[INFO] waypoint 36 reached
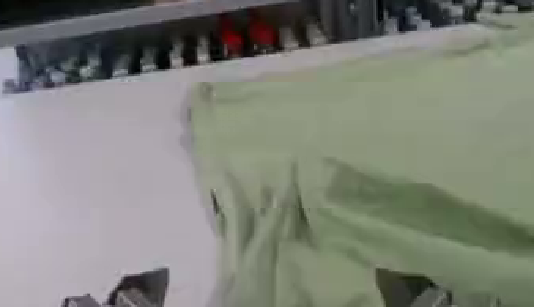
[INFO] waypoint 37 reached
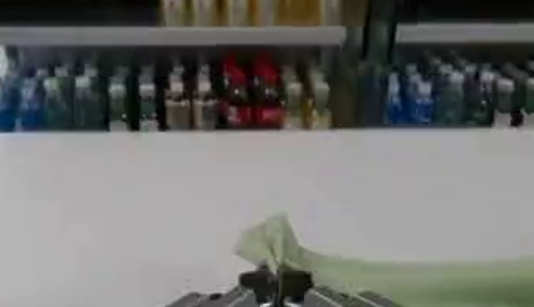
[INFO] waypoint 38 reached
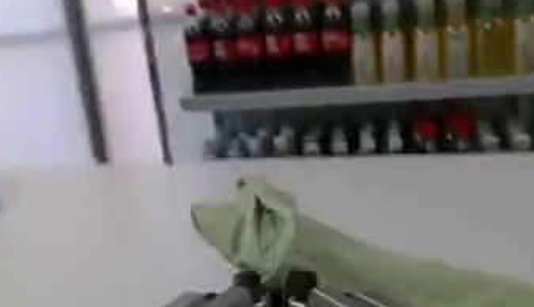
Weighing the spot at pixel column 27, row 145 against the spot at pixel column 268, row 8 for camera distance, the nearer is the spot at pixel column 268, row 8.
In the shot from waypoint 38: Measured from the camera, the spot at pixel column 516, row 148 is 1272 mm away.
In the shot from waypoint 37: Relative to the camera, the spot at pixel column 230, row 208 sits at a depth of 428 mm.
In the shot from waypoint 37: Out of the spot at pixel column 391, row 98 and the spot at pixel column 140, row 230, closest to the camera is the spot at pixel column 140, row 230.
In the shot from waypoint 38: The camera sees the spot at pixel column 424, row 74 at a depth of 1272 mm.
